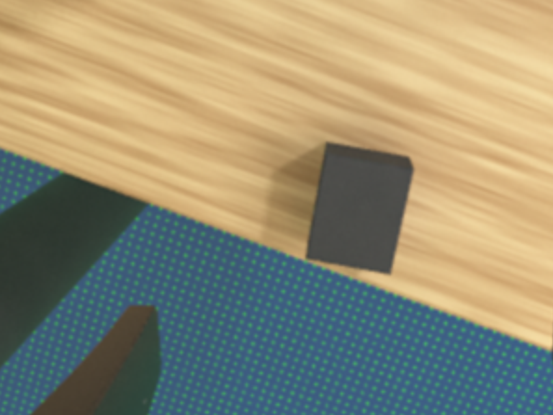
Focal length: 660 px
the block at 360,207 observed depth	21 centimeters
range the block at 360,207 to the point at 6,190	90 centimeters
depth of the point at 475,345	101 centimeters
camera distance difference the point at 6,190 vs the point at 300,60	79 centimeters
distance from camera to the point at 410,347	102 centimeters
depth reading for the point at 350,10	21 centimeters
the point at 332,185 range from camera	21 centimeters
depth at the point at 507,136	22 centimeters
